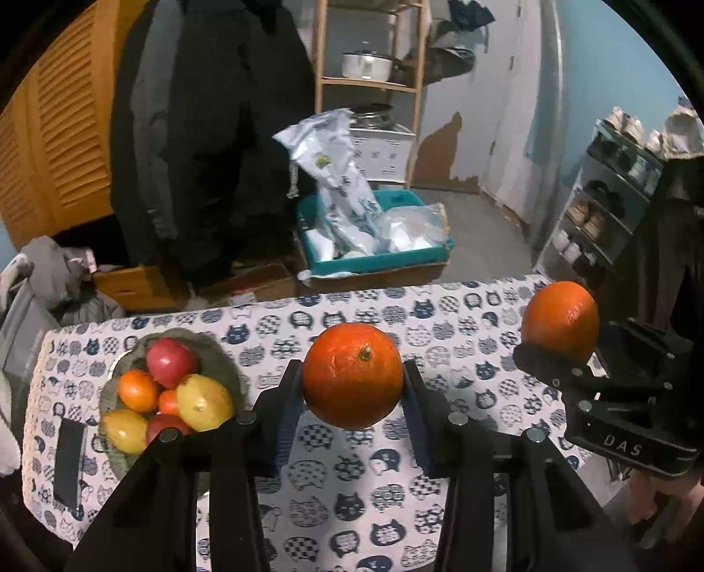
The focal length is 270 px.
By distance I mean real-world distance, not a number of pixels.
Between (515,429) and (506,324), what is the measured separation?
0.204 meters

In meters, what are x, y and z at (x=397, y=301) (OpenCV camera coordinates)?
(0.079, 0.008, 0.441)

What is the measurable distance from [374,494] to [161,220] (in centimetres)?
65.8

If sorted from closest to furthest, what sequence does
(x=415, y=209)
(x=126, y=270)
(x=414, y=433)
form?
1. (x=414, y=433)
2. (x=415, y=209)
3. (x=126, y=270)

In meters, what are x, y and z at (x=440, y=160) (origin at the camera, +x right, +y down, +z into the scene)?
(0.602, -0.905, 1.565)

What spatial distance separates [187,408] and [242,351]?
0.127m

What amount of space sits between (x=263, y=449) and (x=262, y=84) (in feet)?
2.022

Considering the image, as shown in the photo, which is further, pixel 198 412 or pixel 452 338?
pixel 452 338

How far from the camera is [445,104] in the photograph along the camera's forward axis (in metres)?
1.259

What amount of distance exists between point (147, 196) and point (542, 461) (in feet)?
2.262

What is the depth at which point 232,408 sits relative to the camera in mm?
285

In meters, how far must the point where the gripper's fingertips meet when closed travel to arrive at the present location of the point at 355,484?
0.215

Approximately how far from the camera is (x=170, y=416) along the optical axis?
0.812 feet

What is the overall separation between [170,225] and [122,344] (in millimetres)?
292

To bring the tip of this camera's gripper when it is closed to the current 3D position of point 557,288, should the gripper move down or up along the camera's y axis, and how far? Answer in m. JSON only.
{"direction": "up", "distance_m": 0.040}

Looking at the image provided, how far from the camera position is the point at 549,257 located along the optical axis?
108.8cm

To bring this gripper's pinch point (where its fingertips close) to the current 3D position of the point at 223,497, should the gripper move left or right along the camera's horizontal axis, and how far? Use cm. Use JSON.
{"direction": "left", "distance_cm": 2.9}

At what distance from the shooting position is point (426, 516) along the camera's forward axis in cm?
22.1

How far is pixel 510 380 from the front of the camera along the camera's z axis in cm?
37.4

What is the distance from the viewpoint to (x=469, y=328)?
0.437 metres

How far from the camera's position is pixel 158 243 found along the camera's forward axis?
0.531m

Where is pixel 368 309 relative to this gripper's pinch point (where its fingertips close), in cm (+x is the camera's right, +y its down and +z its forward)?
(2.9, -1.4, 29.8)

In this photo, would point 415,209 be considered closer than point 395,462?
No

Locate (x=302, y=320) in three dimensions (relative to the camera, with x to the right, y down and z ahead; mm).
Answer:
(-70, 34, 396)

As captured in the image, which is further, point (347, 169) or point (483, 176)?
point (483, 176)

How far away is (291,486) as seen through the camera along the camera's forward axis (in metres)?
0.240

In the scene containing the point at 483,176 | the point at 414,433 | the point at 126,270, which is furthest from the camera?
the point at 483,176
